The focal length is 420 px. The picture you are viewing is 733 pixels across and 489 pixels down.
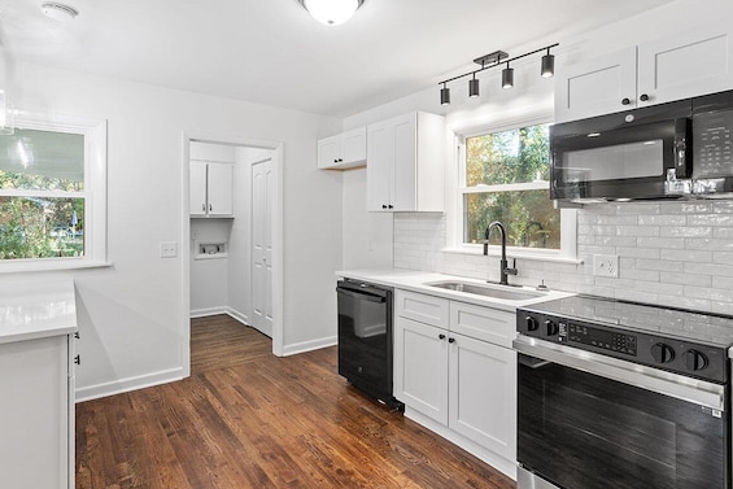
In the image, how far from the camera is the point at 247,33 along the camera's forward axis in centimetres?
246

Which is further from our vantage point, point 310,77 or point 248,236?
point 248,236

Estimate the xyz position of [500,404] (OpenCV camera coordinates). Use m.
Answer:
(0.72, 0.86, 2.30)

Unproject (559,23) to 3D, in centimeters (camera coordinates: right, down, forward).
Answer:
(109, -125, 238)

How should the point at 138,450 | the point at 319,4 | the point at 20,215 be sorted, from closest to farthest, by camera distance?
the point at 319,4 → the point at 138,450 → the point at 20,215

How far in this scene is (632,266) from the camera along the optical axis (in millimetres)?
2345

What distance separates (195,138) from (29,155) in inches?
47.0

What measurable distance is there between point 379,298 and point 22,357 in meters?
2.05

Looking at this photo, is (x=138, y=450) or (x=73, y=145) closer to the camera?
(x=138, y=450)

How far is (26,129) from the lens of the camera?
9.75ft

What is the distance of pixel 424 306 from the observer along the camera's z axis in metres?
2.77

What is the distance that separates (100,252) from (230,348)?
1744 mm

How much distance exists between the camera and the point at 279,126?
414 centimetres

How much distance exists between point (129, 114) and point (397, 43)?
7.31 ft

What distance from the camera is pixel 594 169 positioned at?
2134 mm

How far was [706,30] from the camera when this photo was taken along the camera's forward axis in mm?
1796

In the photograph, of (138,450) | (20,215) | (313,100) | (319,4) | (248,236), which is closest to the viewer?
(319,4)

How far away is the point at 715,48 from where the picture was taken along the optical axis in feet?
5.82

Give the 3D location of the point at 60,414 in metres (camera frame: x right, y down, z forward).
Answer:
(-1.32, 0.73, 1.79)

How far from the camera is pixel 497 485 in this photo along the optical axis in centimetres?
222

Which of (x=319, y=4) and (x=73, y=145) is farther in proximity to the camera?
(x=73, y=145)

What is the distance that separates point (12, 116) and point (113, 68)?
914mm

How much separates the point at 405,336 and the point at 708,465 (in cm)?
171
